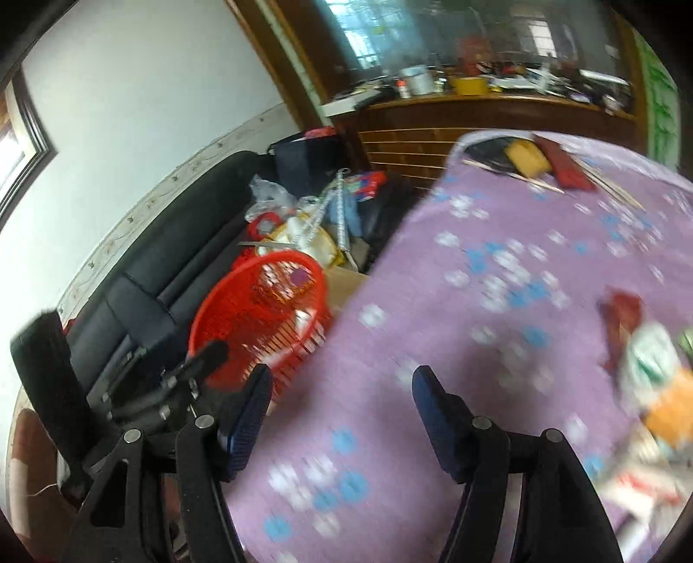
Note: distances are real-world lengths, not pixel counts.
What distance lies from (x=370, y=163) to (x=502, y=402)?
3.813 feet

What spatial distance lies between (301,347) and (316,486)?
0.136 m

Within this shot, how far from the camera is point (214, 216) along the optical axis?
1021 millimetres

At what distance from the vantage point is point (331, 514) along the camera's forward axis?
0.524 ft

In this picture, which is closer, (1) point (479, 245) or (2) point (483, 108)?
(1) point (479, 245)

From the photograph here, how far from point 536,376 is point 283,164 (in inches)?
45.00

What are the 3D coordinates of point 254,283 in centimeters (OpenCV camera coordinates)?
(-13.6, -2.3, 40.0)

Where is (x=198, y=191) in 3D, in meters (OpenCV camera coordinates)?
(-0.643, -0.482, 0.994)

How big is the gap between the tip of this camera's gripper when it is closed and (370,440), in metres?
0.107

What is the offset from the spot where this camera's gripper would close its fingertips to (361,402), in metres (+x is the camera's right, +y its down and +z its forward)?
(0.016, 0.055, 0.092)

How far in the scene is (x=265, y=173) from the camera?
108.6cm

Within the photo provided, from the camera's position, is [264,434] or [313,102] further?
[313,102]

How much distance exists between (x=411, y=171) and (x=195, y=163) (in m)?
1.045

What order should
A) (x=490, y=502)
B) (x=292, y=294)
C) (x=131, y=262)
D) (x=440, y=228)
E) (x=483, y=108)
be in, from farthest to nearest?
1. (x=131, y=262)
2. (x=483, y=108)
3. (x=292, y=294)
4. (x=440, y=228)
5. (x=490, y=502)

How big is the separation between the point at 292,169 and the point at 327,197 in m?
0.204

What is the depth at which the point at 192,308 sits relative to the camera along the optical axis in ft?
3.173

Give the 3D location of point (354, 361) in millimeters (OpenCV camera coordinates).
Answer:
(13, 61, 251)

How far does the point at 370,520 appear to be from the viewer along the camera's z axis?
0.148 metres

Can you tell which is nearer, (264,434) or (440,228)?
(264,434)

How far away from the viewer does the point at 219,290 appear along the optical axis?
0.372 m

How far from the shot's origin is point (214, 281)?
3.329ft

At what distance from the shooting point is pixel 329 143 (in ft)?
3.332

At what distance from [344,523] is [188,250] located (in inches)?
43.60

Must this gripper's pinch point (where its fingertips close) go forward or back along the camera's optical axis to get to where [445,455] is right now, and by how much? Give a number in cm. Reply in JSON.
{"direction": "back", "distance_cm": 5.7}

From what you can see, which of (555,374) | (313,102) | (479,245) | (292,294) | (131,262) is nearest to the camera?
(555,374)

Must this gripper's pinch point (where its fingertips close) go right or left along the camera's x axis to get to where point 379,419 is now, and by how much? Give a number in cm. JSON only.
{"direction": "right", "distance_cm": 3.1}

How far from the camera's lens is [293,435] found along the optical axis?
221 mm
